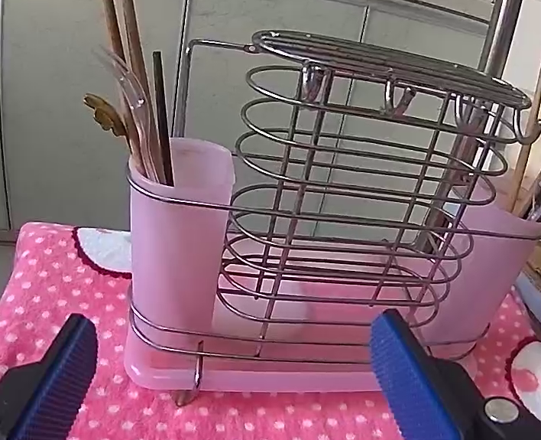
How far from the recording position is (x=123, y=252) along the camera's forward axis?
41.9cm

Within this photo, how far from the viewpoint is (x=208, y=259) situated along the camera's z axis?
265 mm

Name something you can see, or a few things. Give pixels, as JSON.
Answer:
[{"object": "clear fork", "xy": [134, 92]}, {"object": "wire rack", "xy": [318, 213]}]

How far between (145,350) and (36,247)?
17.0 cm

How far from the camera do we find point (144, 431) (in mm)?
283

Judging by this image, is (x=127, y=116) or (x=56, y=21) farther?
(x=56, y=21)

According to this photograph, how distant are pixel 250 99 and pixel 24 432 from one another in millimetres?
997

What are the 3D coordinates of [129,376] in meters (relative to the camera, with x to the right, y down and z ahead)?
(-0.092, 0.105, 0.292)

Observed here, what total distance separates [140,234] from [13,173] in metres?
0.91

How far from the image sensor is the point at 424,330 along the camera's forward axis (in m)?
0.33

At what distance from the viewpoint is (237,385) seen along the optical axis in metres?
0.30

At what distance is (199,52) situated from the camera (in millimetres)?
934

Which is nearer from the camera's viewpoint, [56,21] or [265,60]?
[56,21]

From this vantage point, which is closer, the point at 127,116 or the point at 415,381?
the point at 415,381

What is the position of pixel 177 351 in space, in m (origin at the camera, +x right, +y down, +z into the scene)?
(-0.060, 0.087, 0.296)

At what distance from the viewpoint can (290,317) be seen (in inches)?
13.68

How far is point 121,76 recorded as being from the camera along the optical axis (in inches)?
7.92

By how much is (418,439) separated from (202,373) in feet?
0.74
